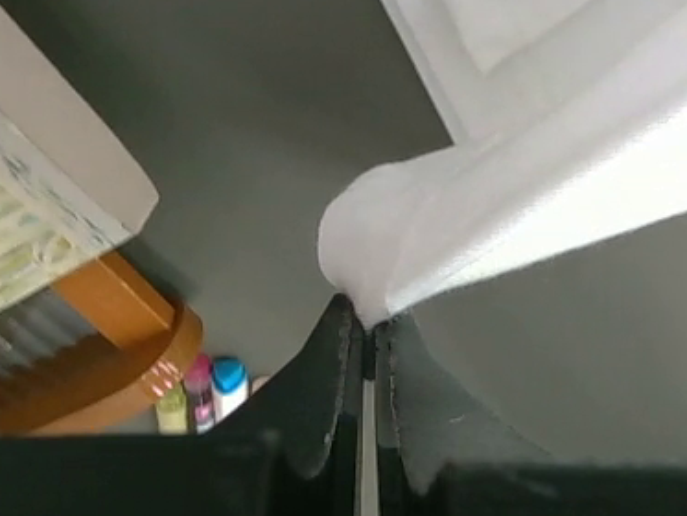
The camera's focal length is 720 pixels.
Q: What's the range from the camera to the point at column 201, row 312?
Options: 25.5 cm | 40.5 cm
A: 25.5 cm
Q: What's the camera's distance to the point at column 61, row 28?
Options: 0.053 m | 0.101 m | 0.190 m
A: 0.190 m
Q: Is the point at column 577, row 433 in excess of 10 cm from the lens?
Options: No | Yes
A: Yes
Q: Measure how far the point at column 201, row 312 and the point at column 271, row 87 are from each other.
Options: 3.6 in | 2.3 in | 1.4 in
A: 3.6 in
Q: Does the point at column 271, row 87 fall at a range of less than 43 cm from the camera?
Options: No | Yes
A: Yes
